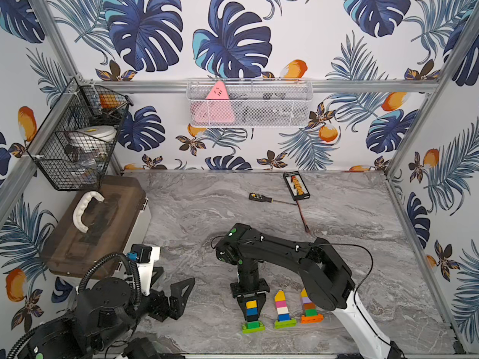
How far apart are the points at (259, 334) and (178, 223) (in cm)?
48.5
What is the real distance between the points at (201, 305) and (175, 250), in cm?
21.7
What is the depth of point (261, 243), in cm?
65.7
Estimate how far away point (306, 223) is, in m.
1.064
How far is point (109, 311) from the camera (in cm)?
42.2
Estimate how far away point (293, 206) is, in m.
1.115
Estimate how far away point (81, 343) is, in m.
0.452
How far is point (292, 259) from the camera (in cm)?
58.8
